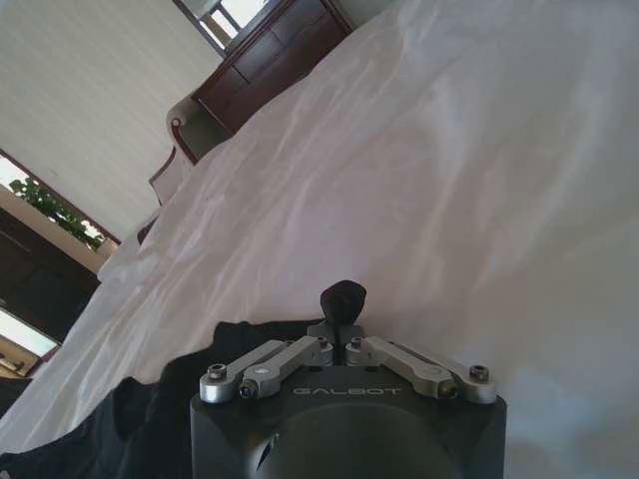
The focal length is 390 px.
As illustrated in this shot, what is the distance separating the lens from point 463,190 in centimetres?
26.4

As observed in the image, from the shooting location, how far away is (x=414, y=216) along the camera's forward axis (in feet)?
0.94

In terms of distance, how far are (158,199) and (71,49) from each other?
54.69 inches

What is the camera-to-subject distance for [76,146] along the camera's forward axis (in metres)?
3.62

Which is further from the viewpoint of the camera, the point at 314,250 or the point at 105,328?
the point at 105,328

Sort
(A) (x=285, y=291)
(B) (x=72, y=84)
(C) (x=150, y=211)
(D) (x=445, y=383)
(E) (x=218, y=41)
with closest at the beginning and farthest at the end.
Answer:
(D) (x=445, y=383) → (A) (x=285, y=291) → (E) (x=218, y=41) → (B) (x=72, y=84) → (C) (x=150, y=211)

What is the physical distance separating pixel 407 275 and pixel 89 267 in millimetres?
5218

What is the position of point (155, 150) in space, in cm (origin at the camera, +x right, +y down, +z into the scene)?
(-147.2, -86.3, 358.5)

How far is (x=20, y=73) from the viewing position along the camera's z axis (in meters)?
3.26

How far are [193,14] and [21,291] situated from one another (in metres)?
3.29

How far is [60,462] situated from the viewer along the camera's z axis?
1.203ft

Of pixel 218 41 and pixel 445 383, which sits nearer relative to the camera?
pixel 445 383

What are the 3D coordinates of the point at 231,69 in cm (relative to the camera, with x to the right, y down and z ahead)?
(-57.3, -119.2, 265.4)

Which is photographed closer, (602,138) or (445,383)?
(445,383)

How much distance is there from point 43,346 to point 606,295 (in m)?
5.11

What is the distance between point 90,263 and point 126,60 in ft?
8.59

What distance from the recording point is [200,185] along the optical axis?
1.17 m

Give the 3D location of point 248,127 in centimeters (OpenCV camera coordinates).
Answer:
(-19.8, -34.6, 115.7)

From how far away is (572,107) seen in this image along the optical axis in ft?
0.77

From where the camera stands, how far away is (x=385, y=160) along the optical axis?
1.198 ft

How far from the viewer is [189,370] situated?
312mm

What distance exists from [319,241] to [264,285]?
0.07 m

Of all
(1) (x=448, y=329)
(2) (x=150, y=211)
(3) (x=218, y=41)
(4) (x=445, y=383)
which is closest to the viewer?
(4) (x=445, y=383)
